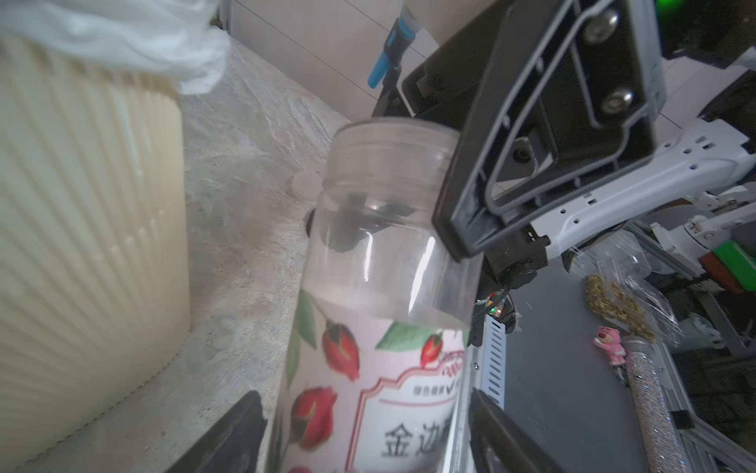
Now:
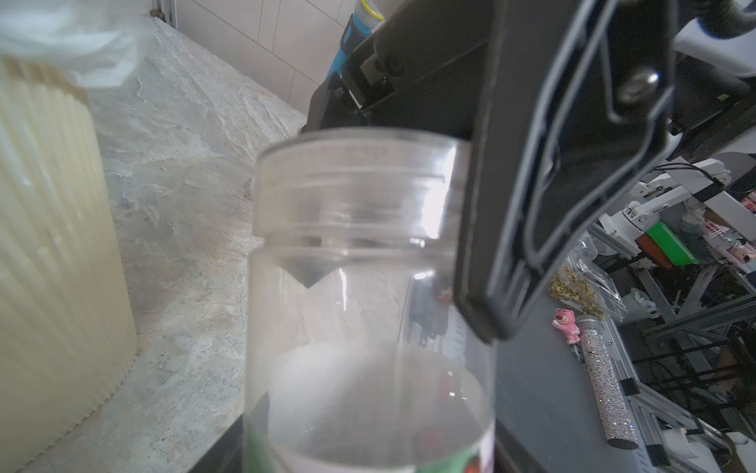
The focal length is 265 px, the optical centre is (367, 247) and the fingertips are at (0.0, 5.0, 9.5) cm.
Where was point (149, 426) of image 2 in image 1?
[197, 395]
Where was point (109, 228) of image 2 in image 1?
[182, 214]
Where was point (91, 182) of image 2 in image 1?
[179, 174]
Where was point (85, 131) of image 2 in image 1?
[182, 131]
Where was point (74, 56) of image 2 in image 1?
[186, 69]
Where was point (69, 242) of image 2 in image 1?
[159, 224]
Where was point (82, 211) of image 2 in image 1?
[170, 198]
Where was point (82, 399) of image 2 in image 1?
[148, 363]
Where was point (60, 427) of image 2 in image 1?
[128, 386]
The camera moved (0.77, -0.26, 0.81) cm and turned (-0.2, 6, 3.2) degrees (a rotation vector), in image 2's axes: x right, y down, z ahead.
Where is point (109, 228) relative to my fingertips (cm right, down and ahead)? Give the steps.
Match in image 1: (182, 214)
Lens distortion: small
With the camera's turn undone = (182, 214) rotated by (0.2, -6, -3.2) degrees = (135, 222)
Disparity in x = 135 - 109 = 26 px
Pixels from centre = 135 - 367 = -232 px
Depth = (focal length × move right - pixels from centre × move ahead) / disparity = (265 × 0.77 - (-232) × 0.81) / 26 = (204.05 - (-187.92)) / 26 = 391.97 / 26 = 15.1 cm
Right of the camera = (x - centre x) × depth / focal length = (109 - 367) × 15.1 / 265 = -14.7 cm
Down from the camera = (y - centre y) × depth / focal length = (228 - 247) × 15.1 / 265 = -1.1 cm
Offset = (right, down, depth) - fingertips = (-14.7, -1.1, 15.1) - (0.0, 5.0, 9.5) = (-14.7, -6.1, 5.6) cm
Between the fingers? no
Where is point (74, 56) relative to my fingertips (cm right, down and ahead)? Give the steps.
Match in image 1: (186, 69)
Lens distortion: small
With the camera's turn undone = (186, 69) rotated by (0.2, -6, -3.2) degrees = (131, 64)
Disparity in x = 131 - 74 = 57 px
Pixels from centre = 131 - 367 = -236 px
Depth = (focal length × move right - pixels from centre × move ahead) / disparity = (265 × 0.77 - (-236) × 0.81) / 57 = (204.05 - (-191.16)) / 57 = 395.21 / 57 = 6.9 cm
Right of the camera ≈ -7.6 cm
Down from the camera ≈ -4.7 cm
Offset = (right, down, depth) - fingertips = (-7.6, -4.7, 6.9) - (0.0, 5.0, 9.5) = (-7.6, -9.7, -2.6) cm
Between the fingers? no
